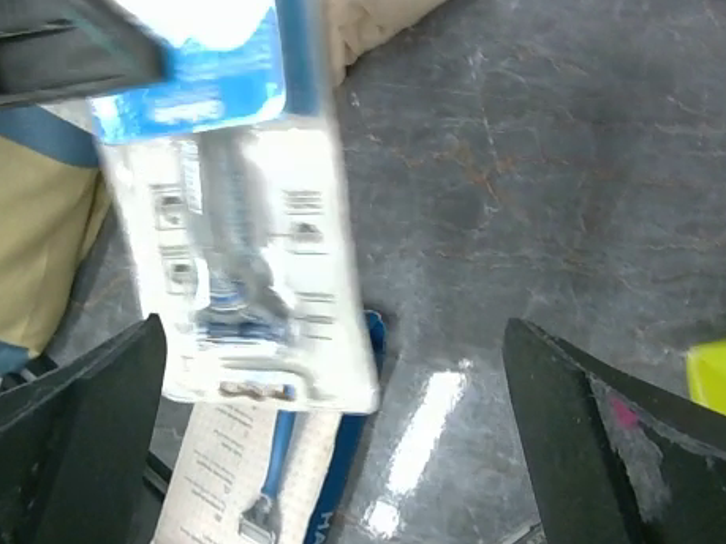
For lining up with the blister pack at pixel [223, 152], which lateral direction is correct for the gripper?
left
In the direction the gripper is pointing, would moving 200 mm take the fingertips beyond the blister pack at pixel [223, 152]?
yes
